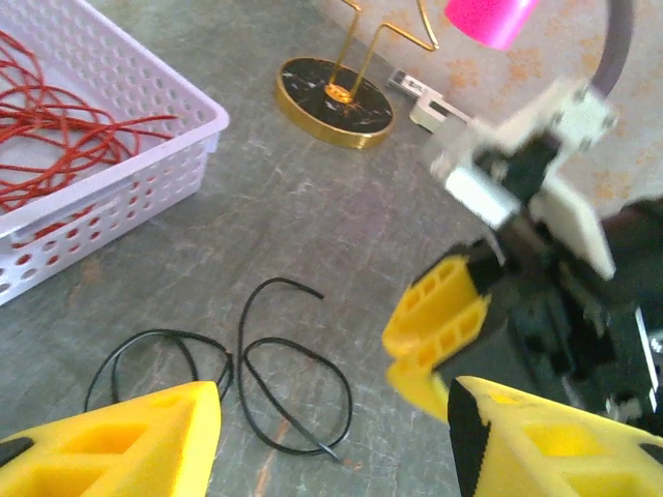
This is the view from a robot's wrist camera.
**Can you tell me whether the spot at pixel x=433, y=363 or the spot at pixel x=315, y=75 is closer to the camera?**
the spot at pixel x=433, y=363

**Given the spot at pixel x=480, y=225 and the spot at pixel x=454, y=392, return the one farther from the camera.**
the spot at pixel x=480, y=225

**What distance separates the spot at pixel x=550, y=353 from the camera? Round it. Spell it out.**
sixteen centimetres

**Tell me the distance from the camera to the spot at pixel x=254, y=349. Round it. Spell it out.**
twenty-nine centimetres

